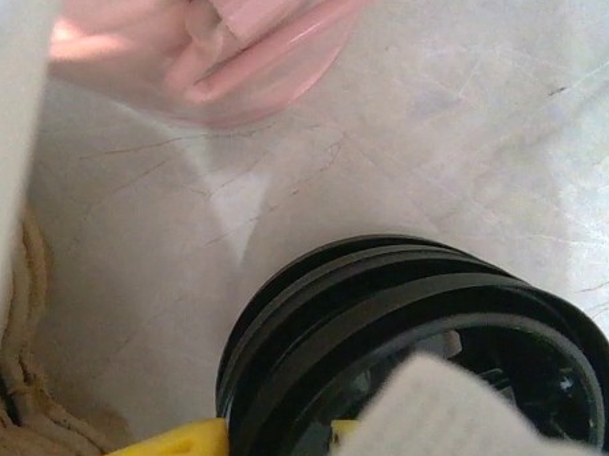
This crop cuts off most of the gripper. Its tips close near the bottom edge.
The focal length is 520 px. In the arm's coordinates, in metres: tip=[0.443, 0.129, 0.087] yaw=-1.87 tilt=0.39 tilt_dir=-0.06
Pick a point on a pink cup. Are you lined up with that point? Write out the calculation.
Pink cup: pixel (211, 28)
Where the gripper would land: (279, 446)
Error right in the image ≈ -0.006 m
Error up in the image ≈ 0.066 m
Image right, in the arm's axes = (cos(yaw), sin(yaw)) = (cos(-1.87), sin(-1.87)) = (-0.295, -0.956)
Image up, in the arm's axes = (-sin(yaw), cos(yaw)) = (0.956, -0.295)
Move = error right · image right + error up · image up = -0.006 · (-0.295, -0.956) + 0.066 · (0.956, -0.295) = (0.065, -0.014) m
New position = tip + move = (0.443, 0.129) + (0.065, -0.014) = (0.508, 0.115) m
Distance to move = √(0.065² + (-0.014)²) = 0.066 m
Lined up (within 0.02 m)? 0.066 ≥ 0.02, so no
